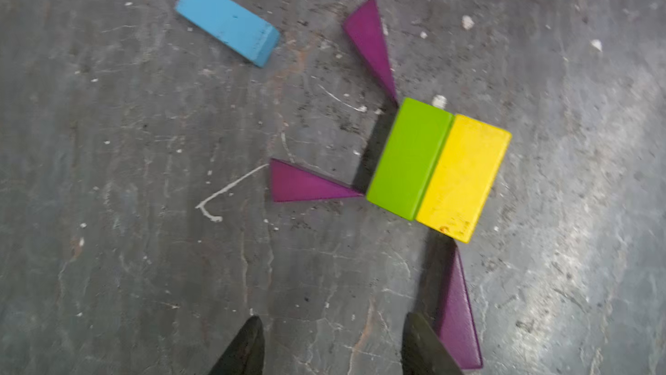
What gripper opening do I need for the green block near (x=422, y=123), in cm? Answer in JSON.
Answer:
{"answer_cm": 2.8}
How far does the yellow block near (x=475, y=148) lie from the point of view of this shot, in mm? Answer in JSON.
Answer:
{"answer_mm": 160}
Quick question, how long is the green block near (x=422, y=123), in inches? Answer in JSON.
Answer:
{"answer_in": 2.3}
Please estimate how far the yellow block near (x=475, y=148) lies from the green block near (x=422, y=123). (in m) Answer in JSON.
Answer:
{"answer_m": 0.029}
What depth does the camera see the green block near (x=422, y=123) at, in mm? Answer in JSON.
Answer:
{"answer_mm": 168}
